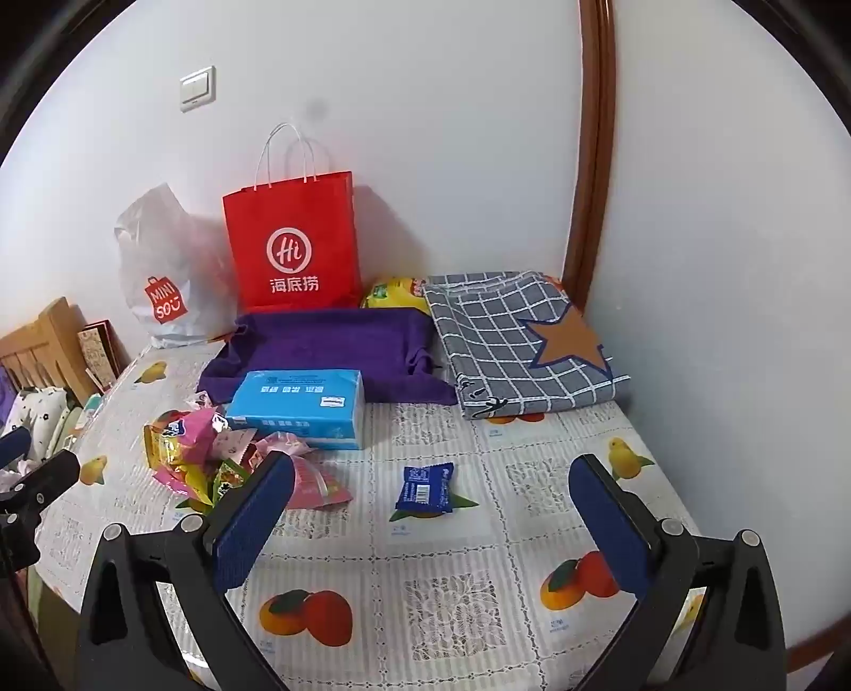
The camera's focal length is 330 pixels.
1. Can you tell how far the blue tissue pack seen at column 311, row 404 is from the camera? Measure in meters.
0.331 metres.
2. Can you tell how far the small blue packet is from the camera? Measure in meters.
0.302 metres.
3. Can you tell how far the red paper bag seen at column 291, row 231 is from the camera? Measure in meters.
0.476 metres.
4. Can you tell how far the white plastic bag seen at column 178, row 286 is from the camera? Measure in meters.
0.451 metres.
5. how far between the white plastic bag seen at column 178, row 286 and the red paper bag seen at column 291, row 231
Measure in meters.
0.240 metres.
